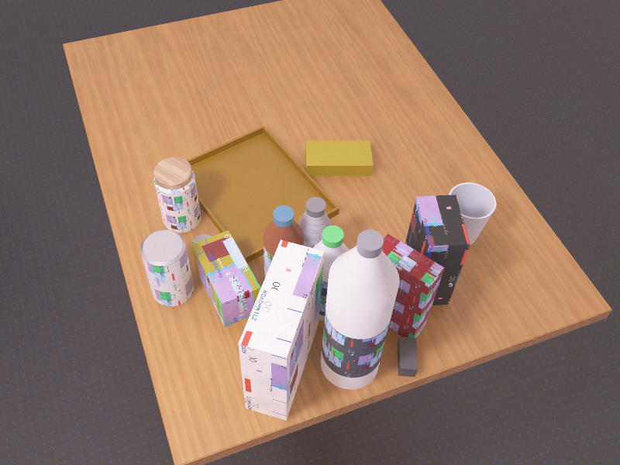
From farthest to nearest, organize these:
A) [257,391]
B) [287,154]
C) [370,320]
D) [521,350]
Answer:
[521,350] → [287,154] → [257,391] → [370,320]

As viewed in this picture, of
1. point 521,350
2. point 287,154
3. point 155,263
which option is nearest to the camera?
point 155,263

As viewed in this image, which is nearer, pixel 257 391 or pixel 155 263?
pixel 257 391

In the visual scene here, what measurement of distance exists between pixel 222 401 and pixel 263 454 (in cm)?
83.8

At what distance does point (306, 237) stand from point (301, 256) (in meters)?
0.138

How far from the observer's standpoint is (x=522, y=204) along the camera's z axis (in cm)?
122.6

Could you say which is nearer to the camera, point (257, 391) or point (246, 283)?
point (257, 391)

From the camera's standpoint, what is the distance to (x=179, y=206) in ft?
3.611

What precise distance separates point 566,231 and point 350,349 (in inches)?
61.16

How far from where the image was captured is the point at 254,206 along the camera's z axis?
1.199 meters

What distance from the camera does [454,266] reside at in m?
1.003

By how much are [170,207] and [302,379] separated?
35.1cm

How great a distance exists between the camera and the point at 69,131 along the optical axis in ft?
7.987

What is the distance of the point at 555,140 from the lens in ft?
8.146

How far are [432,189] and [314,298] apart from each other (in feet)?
1.369

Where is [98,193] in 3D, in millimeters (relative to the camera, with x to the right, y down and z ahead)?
(-709, -131, 2264)

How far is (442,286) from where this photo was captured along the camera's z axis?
41.15 inches

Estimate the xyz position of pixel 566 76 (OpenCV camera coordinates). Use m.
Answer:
(1.023, -0.624, 2.706)

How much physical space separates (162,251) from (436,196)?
1.359ft

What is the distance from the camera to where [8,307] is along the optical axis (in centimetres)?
199.1

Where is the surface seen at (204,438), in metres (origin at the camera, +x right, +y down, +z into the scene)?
(-0.147, 0.288, 0.948)

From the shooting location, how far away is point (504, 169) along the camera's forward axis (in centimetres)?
127.7
